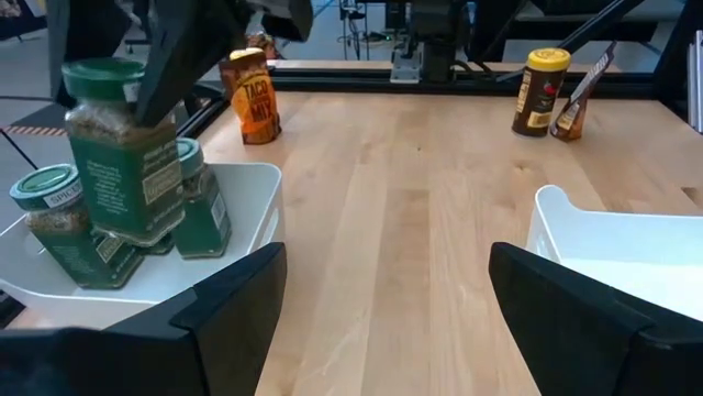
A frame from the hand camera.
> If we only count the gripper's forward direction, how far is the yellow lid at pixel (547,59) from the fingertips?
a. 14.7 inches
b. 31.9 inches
a
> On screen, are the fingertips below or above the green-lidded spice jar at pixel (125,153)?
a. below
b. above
a
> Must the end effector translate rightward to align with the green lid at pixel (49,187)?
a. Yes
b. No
b
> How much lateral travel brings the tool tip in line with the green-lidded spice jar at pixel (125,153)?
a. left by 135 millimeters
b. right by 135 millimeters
a
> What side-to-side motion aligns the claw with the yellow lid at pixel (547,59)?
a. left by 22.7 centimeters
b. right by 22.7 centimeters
b
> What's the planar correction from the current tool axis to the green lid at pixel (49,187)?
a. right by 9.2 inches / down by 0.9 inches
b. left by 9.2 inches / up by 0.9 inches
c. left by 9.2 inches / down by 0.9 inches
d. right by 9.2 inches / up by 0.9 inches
c
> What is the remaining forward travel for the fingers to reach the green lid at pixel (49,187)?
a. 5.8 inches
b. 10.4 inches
a
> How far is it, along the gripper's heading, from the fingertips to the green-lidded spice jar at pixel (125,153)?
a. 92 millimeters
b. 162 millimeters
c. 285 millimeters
a
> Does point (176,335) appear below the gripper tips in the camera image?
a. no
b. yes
b
